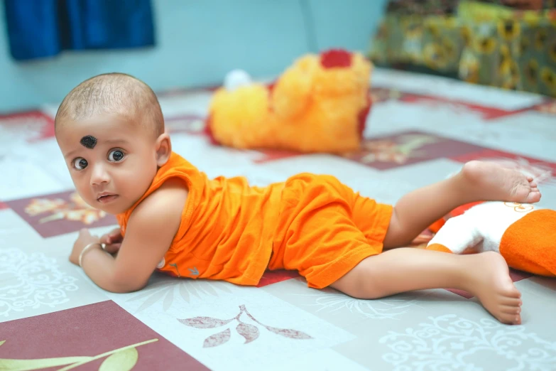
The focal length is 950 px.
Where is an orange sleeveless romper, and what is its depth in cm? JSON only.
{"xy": [268, 227], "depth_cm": 122.1}
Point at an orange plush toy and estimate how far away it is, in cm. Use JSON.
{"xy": [296, 106], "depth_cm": 181.1}
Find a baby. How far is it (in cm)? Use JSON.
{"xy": [258, 215], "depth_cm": 122.6}
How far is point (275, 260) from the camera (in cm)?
124.3
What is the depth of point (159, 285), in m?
1.230
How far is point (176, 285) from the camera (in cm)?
122.8
